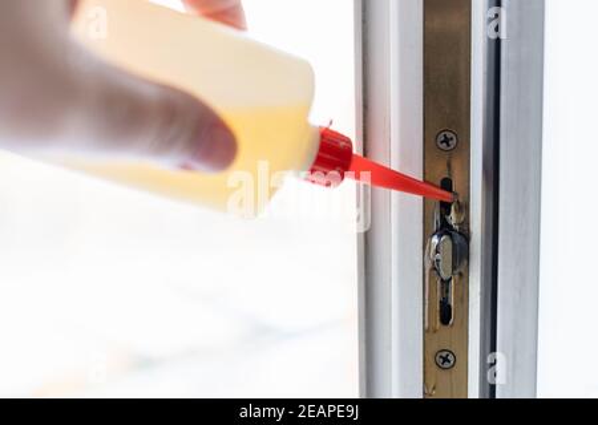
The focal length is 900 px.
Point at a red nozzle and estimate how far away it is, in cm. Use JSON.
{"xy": [363, 170], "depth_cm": 33.4}
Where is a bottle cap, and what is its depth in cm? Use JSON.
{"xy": [331, 158], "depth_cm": 32.4}
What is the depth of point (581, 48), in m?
0.29
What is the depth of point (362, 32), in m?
0.35
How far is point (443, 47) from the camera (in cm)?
32.7
